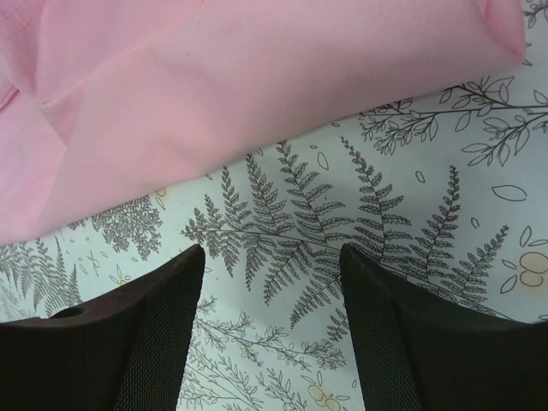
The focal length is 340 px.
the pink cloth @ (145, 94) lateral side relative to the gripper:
left
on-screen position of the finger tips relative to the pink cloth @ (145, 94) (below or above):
below
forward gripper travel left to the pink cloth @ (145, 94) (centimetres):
6.4
